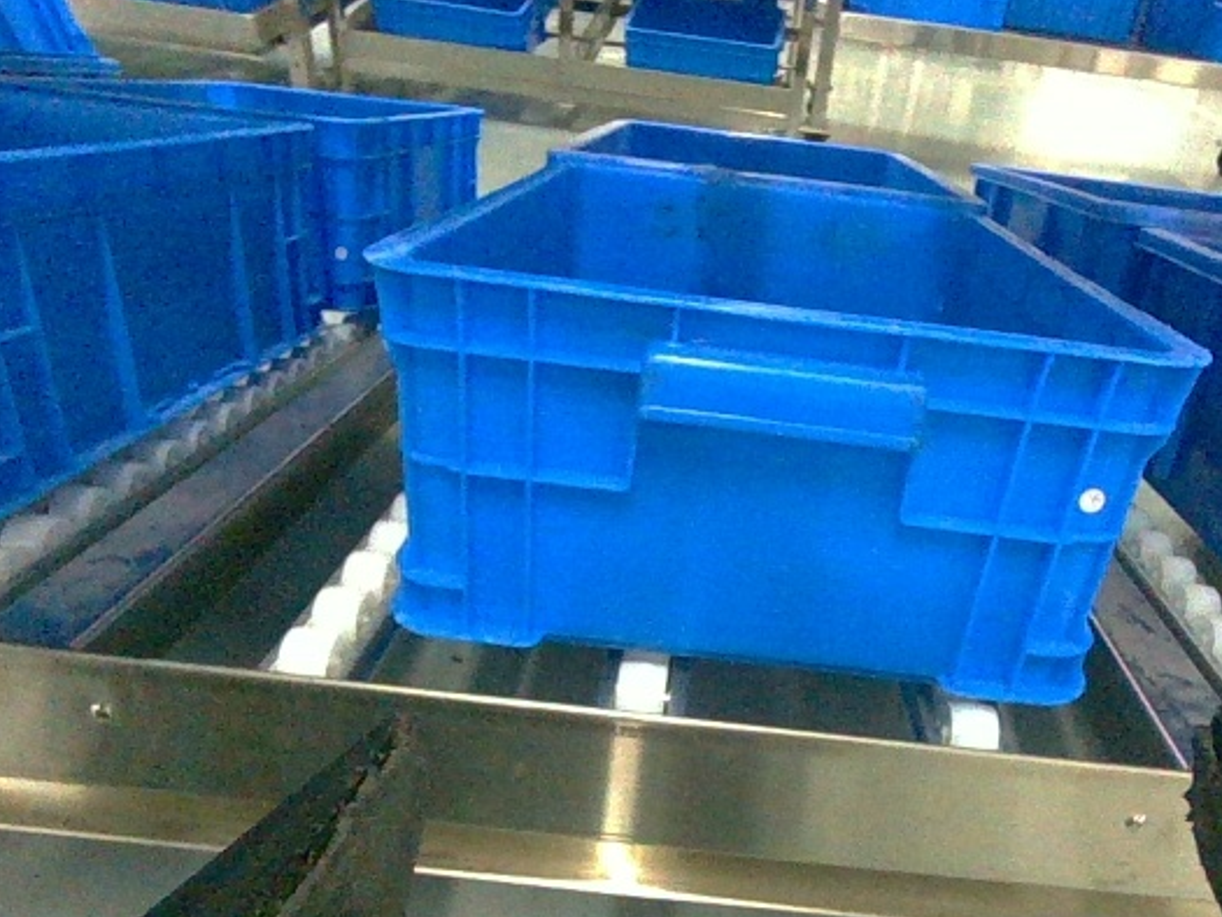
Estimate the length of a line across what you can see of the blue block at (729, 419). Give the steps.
Real size ≈ 29.1 cm
Endpoints: (401, 383), (1141, 465)
Size in the image = √((1141 − 401)² + (465 − 383)²) = 745 px
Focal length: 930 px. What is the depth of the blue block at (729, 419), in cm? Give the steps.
Distance from the camera = focal length × real size / size in the image = 930 × 29.1 / 745 = 36.3 cm
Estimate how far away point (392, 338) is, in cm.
34.8
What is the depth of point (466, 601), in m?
0.398
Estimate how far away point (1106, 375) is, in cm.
34.8
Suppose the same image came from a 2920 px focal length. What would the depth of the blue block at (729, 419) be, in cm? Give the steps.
Distance from the camera = focal length × real size / size in the image = 2920 × 29.1 / 745 = 114.1 cm
